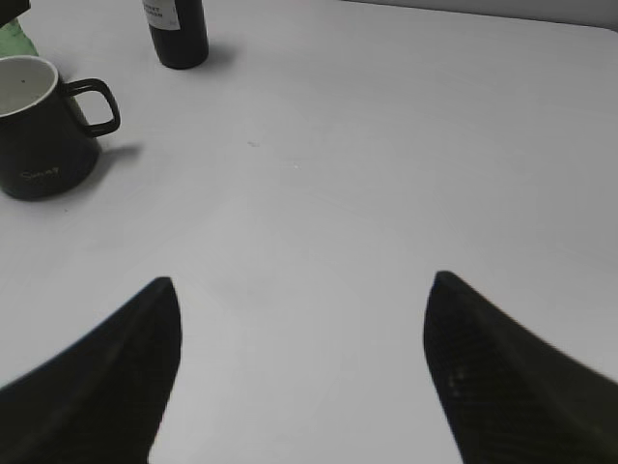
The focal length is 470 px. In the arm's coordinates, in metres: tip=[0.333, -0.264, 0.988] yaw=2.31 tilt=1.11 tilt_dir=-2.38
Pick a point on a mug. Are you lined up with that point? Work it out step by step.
Mug: at (39, 145)
Where the gripper would land, going straight down: below the picture
Gap right in the picture ~ -0.205 m
Gap up in the picture ~ 0.219 m
Picture right, in the arm's axes = (cos(yaw), sin(yaw)) = (cos(2.31), sin(2.31)) = (-0.674, 0.739)
Picture up, in the arm's axes = (-sin(yaw), cos(yaw)) = (-0.739, -0.674)
Move = gap right * picture right + gap up * picture up = -0.205 * (-0.674, 0.739) + 0.219 * (-0.739, -0.674) = (-0.024, -0.299) m
New position = tip + move = (0.333, -0.264) + (-0.024, -0.299) = (0.309, -0.563) m
Distance to move = sqrt((-0.024)**2 + (-0.299)**2) = 0.300 m
Lined up (within 0.02 m)? 0.300 >= 0.02, so no
